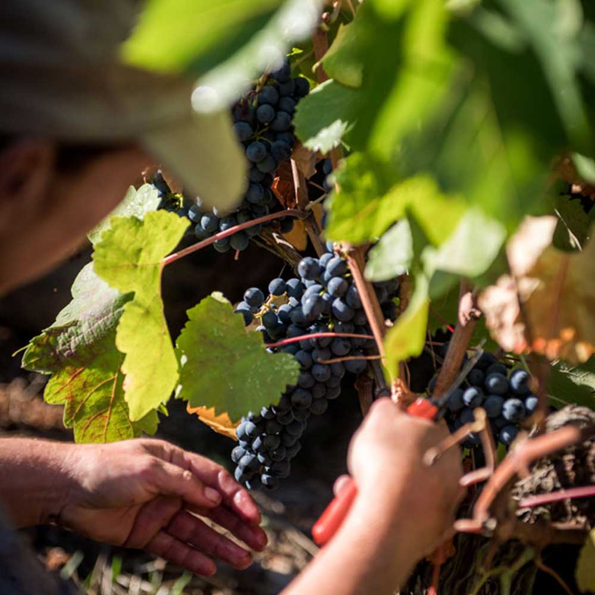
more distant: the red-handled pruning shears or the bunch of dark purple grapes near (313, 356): The bunch of dark purple grapes.
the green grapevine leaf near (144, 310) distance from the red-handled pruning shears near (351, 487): 24.9 cm.
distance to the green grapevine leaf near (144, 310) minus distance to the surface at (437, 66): 24.2 cm.
